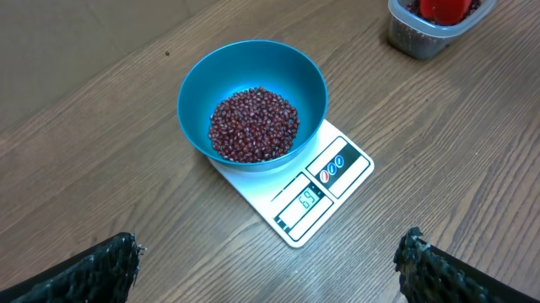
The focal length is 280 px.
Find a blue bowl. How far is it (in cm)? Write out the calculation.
Pixel: (195, 93)
Edge pixels: (218, 161), (285, 44)
Size in the image = sqrt((285 - 218)**2 + (161 - 44)**2) = 135 px
Physical size ~ 16.2 cm
Depth = focal length * physical size / size in the image = 280 * 16.2 / 135 = 33.6 cm
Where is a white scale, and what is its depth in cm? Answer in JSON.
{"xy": [355, 164], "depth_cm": 35.0}
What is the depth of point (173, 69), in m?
0.462
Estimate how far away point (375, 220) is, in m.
0.336
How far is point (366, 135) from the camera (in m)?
0.386
